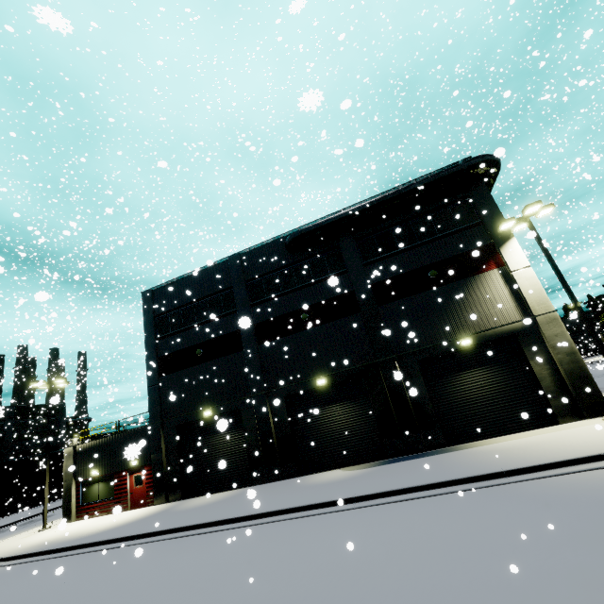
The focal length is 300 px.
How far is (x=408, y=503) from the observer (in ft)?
32.0

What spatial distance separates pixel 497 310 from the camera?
51.8 feet

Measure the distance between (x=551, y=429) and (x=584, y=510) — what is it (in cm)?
793

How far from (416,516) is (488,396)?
9.14 metres

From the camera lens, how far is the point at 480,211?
17.1 m

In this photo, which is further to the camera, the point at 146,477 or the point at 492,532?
the point at 146,477

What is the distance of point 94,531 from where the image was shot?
15961 millimetres

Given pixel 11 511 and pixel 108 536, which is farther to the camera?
pixel 11 511

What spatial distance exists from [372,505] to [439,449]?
6253 millimetres

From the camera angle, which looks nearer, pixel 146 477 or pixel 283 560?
pixel 283 560

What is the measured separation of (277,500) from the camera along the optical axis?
42.5 ft

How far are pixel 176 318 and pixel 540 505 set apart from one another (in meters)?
21.9

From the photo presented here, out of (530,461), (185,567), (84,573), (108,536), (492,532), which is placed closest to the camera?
(492,532)

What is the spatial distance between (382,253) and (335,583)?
1586 cm

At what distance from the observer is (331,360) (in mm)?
17953

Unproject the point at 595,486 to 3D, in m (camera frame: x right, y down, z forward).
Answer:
(7.53, 4.73, 7.73)

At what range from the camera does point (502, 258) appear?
16.2m

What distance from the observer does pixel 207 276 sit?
74.2ft

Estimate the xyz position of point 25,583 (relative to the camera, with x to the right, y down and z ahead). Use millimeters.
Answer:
(-10390, 10603, 11367)

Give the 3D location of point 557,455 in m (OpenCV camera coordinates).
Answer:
(8.34, 5.01, 9.87)

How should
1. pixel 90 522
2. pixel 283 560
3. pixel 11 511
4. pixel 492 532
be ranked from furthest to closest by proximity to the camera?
pixel 11 511 → pixel 90 522 → pixel 283 560 → pixel 492 532

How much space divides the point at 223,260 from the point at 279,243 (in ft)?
14.8

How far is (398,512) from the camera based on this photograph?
9.19m
